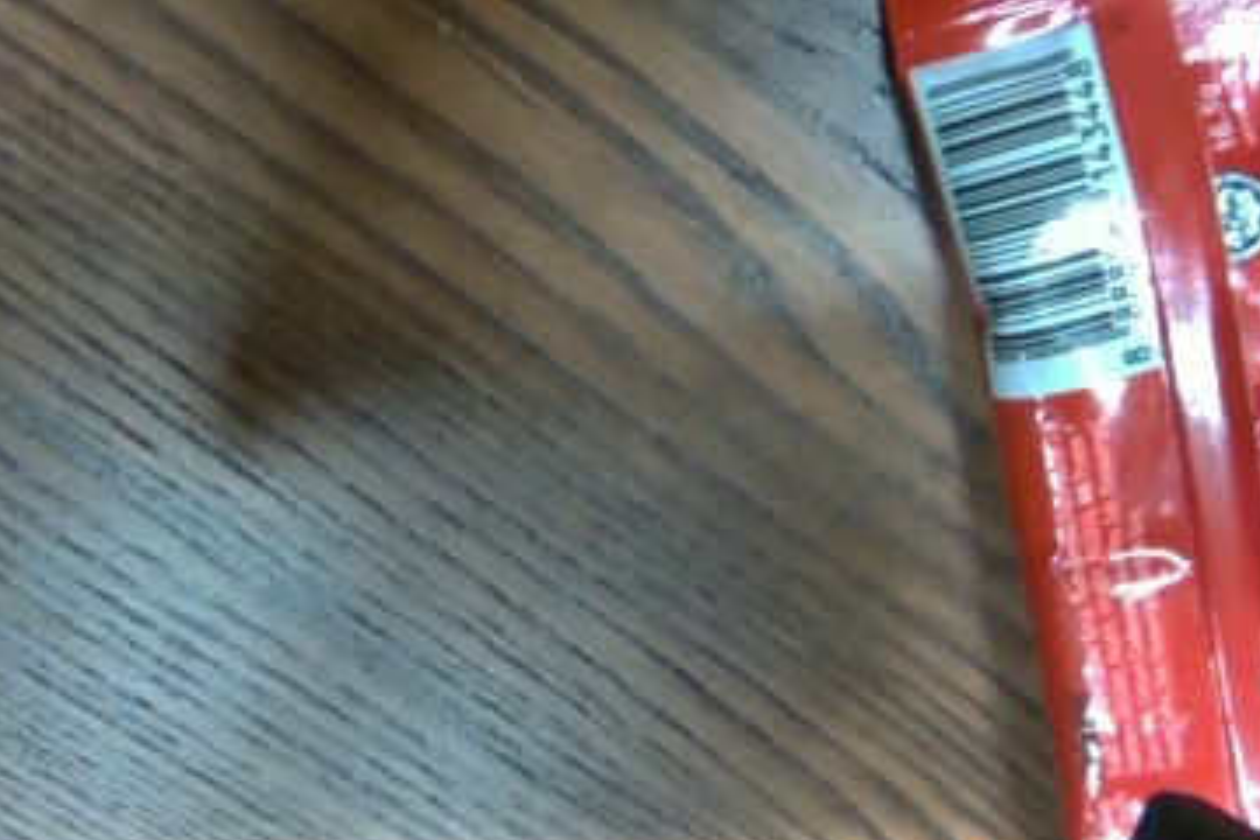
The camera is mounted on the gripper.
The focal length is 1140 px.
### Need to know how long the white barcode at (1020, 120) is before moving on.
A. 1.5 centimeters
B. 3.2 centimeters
B. 3.2 centimeters

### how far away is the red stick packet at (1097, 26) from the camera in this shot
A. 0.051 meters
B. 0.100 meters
B. 0.100 meters

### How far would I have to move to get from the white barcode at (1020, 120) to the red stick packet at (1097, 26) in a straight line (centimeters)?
1.0 centimeters

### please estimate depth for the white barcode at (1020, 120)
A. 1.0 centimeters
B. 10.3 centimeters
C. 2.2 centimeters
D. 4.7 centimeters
B. 10.3 centimeters

